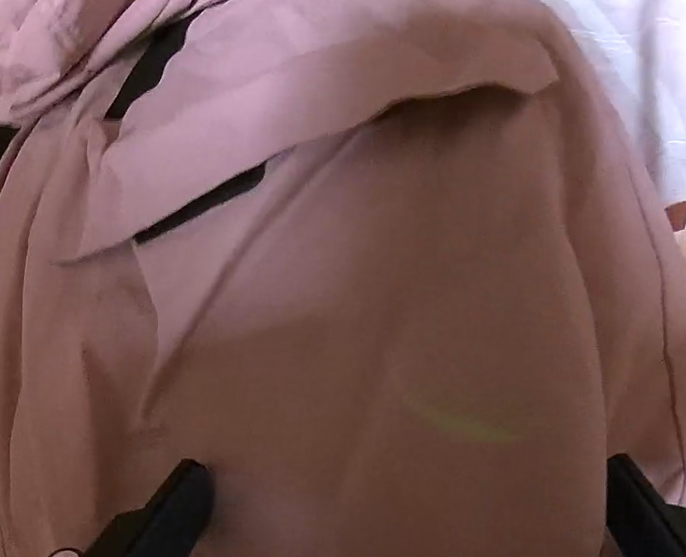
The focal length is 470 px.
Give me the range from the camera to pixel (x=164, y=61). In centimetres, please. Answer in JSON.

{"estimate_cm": 21.9}

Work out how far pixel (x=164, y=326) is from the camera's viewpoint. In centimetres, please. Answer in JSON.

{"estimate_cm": 13.8}

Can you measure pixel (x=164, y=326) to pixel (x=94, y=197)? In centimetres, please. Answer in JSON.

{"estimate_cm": 7.6}

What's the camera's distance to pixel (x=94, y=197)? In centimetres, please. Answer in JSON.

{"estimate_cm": 17.1}

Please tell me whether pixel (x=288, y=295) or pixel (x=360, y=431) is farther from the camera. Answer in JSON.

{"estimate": "pixel (x=288, y=295)"}

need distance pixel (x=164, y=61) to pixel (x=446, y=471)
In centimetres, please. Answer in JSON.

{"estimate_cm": 23.5}

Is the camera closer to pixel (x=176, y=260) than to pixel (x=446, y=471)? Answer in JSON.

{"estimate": false}

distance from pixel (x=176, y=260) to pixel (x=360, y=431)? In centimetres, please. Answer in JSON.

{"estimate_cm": 8.3}

